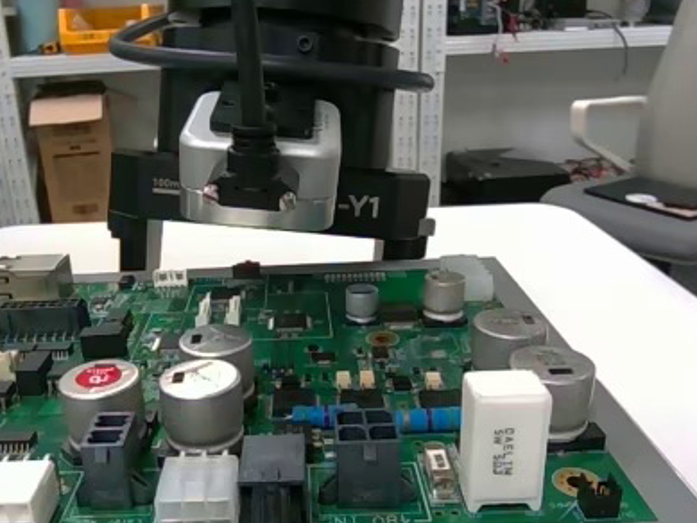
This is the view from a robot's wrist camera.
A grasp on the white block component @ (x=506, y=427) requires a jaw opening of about 0.6 inches.
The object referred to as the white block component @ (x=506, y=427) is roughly 1.0 inches long.
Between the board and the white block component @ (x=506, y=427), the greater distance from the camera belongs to the board.
